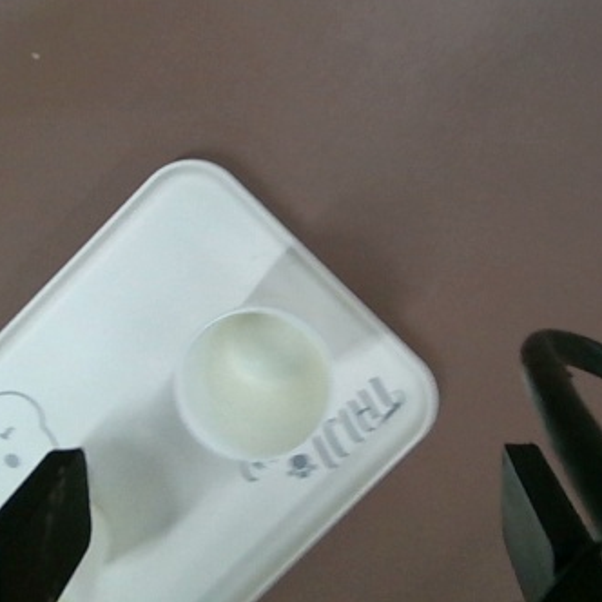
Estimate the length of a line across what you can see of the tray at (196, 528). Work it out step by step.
Physical size ≈ 22.5 cm
Edge pixels: (14, 319), (276, 575)
Apparent size = √((276 - 14)² + (575 - 319)²) = 366 px
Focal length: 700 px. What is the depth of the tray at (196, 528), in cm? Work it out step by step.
Distance = focal length · physical size / apparent size = 700 · 22.5 / 366 = 43.0 cm
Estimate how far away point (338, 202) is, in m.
0.42
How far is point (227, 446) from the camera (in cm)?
33.6
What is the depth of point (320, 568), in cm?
43.4
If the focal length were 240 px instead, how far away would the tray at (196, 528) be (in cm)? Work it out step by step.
Distance = focal length · physical size / apparent size = 240 · 22.5 / 366 = 14.8 cm
